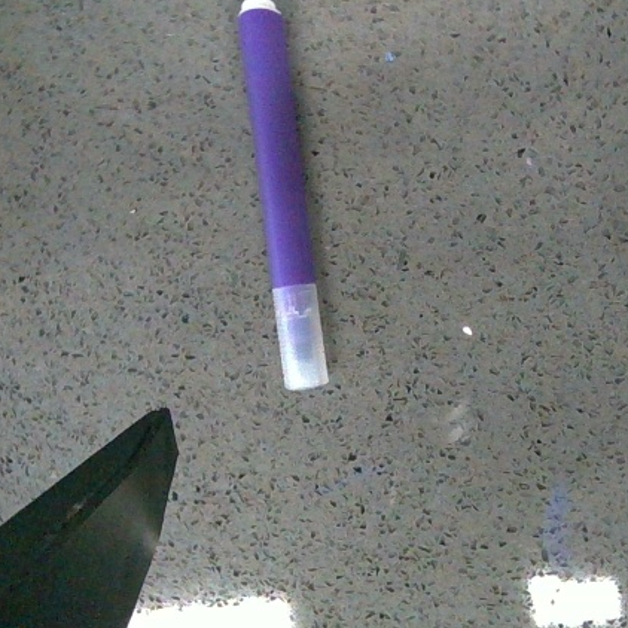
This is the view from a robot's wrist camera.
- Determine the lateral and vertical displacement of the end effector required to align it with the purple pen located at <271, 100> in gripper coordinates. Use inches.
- 1.4 inches to the left and 1.2 inches up
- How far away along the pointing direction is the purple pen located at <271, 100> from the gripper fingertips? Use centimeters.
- About 12.7 centimeters
